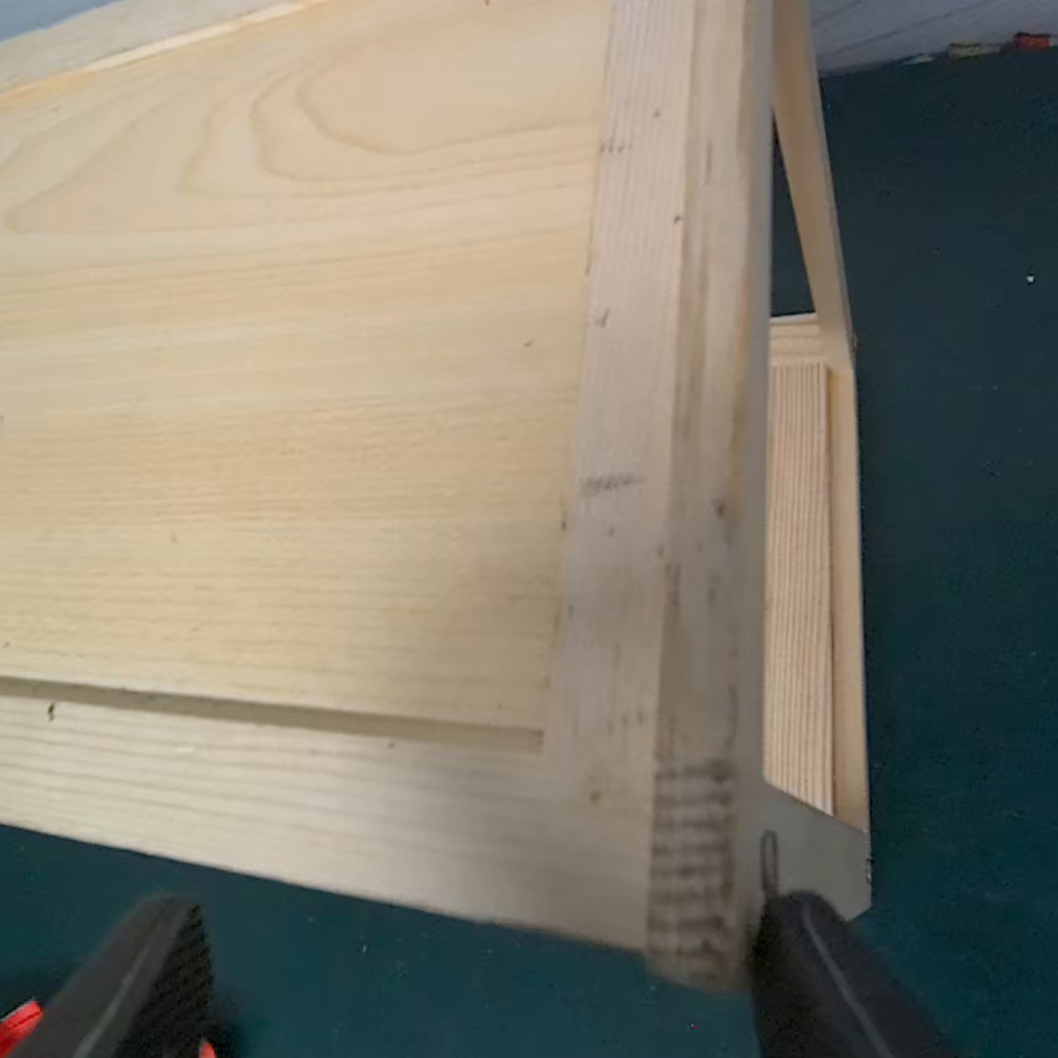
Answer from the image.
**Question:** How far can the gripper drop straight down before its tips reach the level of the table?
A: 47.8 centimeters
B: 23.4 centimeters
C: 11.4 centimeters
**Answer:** B

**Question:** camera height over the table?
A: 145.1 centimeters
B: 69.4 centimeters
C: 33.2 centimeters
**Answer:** C

